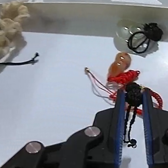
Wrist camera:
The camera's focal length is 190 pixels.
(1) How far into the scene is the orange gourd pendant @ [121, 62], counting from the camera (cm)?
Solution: 19.7
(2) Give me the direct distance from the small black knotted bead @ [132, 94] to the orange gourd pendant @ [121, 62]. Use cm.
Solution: 7.9
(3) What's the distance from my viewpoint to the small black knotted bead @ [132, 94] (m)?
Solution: 0.124
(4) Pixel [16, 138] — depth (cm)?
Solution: 19.0
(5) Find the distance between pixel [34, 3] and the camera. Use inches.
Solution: 9.1
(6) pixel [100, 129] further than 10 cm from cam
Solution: no
